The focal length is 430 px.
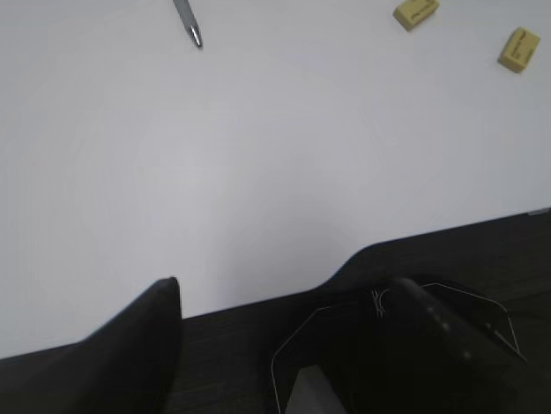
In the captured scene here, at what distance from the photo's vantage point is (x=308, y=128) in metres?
0.351

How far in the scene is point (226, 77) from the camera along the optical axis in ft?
1.160

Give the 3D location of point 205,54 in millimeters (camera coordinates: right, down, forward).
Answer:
(-58, -126, 356)

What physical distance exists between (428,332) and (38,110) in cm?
34.6

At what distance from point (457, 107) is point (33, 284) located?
35.7 cm

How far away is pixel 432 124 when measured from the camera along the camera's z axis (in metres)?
0.357

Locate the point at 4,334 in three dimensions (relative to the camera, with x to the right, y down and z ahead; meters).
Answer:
(-0.192, 0.091, 0.313)

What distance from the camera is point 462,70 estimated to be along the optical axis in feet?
1.200

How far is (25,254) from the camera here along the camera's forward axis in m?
0.323

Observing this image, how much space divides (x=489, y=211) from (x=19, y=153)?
37.0 centimetres

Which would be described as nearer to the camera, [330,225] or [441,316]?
[441,316]

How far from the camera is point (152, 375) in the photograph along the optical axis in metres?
0.099

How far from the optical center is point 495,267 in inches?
45.05

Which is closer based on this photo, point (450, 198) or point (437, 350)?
point (437, 350)

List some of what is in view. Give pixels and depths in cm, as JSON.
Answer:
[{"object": "grey pen", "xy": [186, 20], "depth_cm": 35.3}]

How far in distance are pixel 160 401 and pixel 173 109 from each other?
0.278 metres

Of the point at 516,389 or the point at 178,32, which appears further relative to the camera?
the point at 178,32

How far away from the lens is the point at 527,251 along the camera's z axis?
1.157 m
